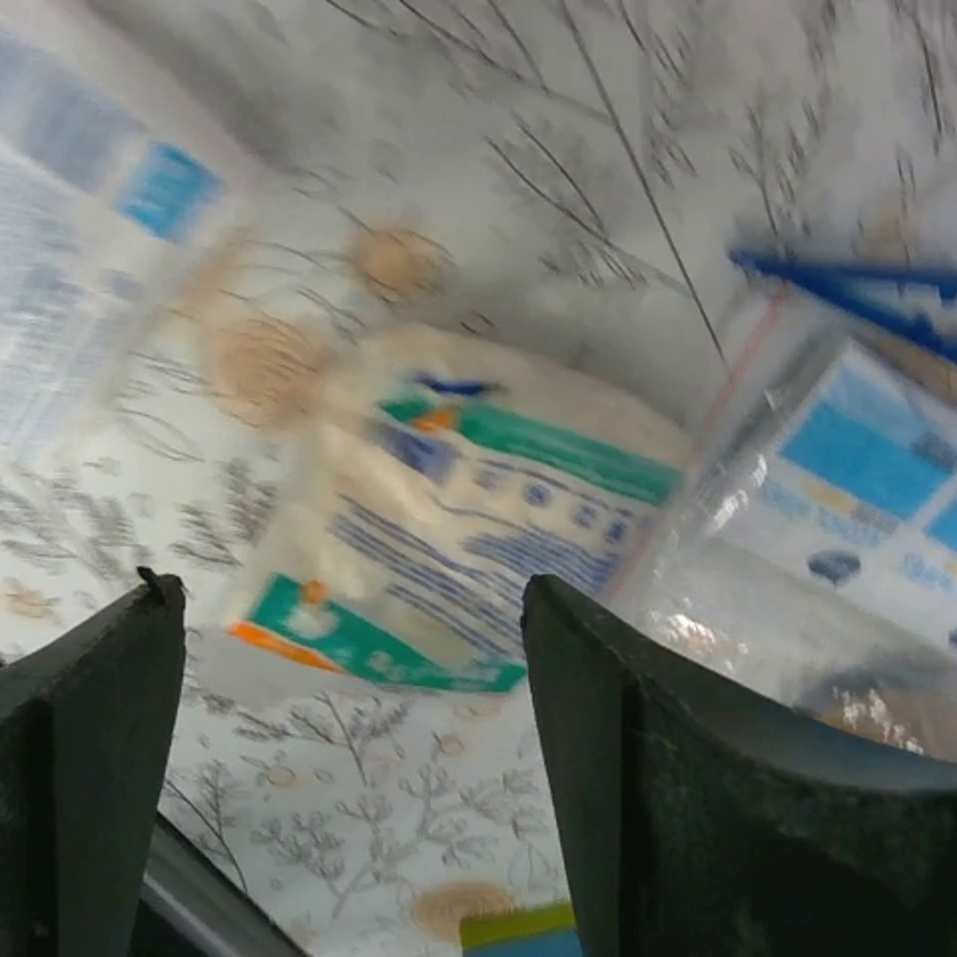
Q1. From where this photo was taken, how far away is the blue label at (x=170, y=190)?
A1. 157 millimeters.

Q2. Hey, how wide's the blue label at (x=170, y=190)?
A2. 12 millimeters.

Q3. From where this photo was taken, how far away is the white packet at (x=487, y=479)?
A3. 186 millimeters.

